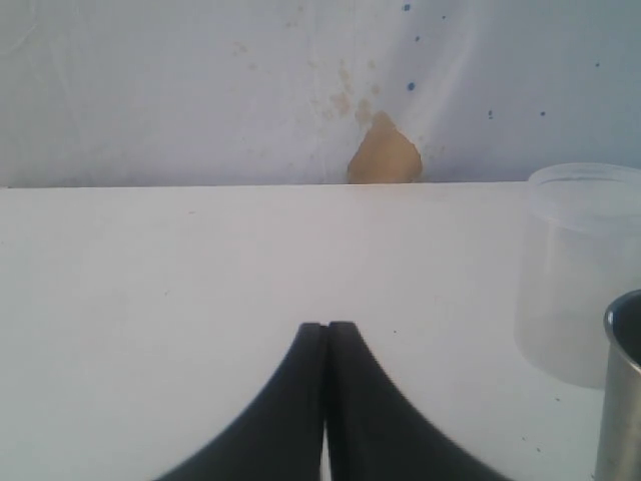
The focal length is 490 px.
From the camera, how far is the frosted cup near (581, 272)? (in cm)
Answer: Roughly 32.7 cm from the viewpoint.
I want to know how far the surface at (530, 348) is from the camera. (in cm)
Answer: The surface at (530, 348) sits about 38.3 cm away.
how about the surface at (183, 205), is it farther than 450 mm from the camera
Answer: yes
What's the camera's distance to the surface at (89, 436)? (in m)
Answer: Approximately 0.334 m.
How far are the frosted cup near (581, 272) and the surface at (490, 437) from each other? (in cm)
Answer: Approximately 12.3 cm.
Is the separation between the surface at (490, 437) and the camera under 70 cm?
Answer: yes
